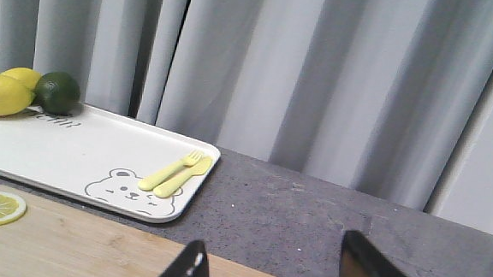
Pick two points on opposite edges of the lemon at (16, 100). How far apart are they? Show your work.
Physical size ≈ 4.9 cm
Opposite edges: (16, 79), (16, 112)
Size in the image = 112 - 79 = 33 px
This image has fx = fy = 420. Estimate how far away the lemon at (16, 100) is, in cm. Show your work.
Depth = focal length · physical size / size in the image = 420 · 4.9 / 33 = 62.4 cm
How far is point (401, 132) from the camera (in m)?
0.764
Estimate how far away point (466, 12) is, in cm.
68.2
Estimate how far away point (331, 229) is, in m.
0.621
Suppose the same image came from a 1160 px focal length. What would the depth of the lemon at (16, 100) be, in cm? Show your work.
Depth = focal length · physical size / size in the image = 1160 · 4.9 / 33 = 172.2 cm
